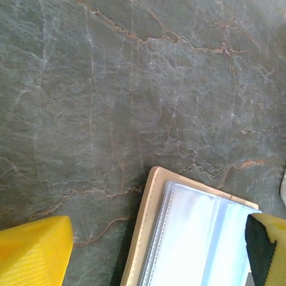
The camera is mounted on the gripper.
<question>Find the depth of the card holder at (195, 242). (Unit: mm) Format: JSON</question>
<answer>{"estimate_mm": 154}</answer>
<question>The card holder at (195, 242) is the target. How far do I shift sideways and vertically to align? (Unit: mm) Format: JSON Use signs: + is left and up.</question>
<answer>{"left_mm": -24, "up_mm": -55}</answer>
